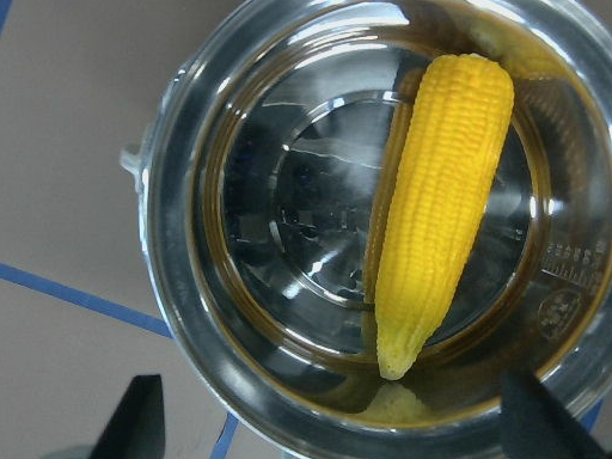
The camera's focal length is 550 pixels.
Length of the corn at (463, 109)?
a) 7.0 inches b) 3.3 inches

a)

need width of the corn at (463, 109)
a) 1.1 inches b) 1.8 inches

b)

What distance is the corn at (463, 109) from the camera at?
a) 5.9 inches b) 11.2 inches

b)

